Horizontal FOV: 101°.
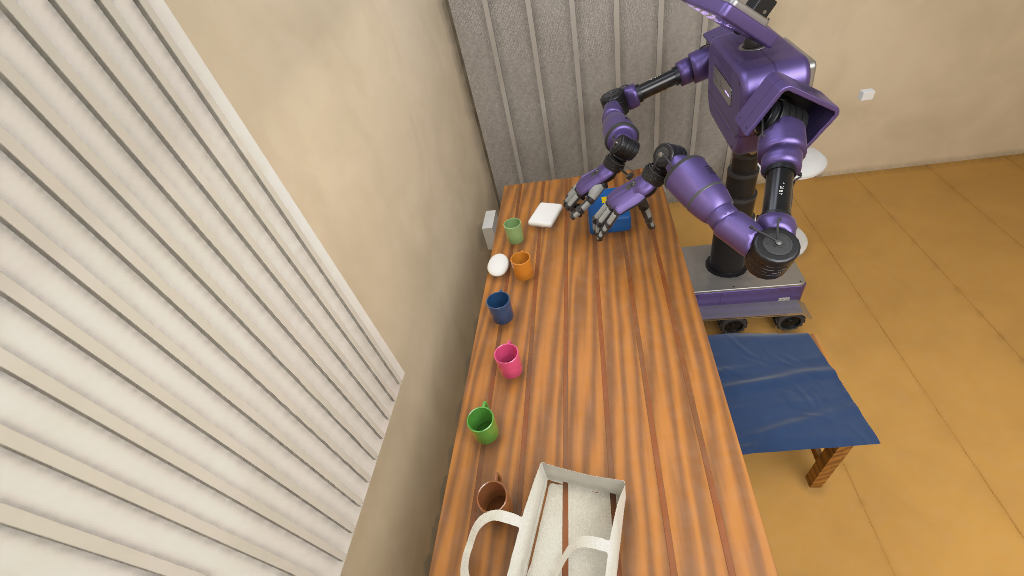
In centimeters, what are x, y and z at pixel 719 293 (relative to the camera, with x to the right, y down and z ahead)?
(106.6, 2.8, 217.8)

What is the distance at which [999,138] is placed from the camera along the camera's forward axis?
9.147ft

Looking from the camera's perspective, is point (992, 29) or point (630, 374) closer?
point (630, 374)

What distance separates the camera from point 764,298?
217.4 centimetres

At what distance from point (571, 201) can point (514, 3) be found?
1367mm

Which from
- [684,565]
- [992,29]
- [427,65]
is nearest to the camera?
[684,565]

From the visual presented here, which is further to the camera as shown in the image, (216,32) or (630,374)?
(630,374)

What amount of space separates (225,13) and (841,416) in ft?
6.925

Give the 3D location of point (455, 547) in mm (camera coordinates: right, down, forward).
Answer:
(-154, 705, 1152)

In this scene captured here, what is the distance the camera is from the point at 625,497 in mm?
1134

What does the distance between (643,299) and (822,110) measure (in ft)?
2.737

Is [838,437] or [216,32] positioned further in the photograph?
[838,437]

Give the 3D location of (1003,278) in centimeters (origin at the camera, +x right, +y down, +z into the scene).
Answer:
(256.1, -5.0, 220.9)

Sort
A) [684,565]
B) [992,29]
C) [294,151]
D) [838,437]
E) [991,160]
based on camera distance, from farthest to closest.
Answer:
[991,160] > [992,29] > [838,437] > [294,151] > [684,565]

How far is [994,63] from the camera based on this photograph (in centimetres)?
249.6

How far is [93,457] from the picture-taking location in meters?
0.537

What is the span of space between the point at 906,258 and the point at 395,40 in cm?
295.4

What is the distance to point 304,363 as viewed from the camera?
92.7 cm

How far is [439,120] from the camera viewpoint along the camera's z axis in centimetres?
227.5

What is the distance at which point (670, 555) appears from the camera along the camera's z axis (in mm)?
1040

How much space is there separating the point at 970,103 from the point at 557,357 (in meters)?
3.256

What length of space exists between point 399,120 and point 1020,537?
2.768 metres

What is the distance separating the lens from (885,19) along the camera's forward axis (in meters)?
2.395
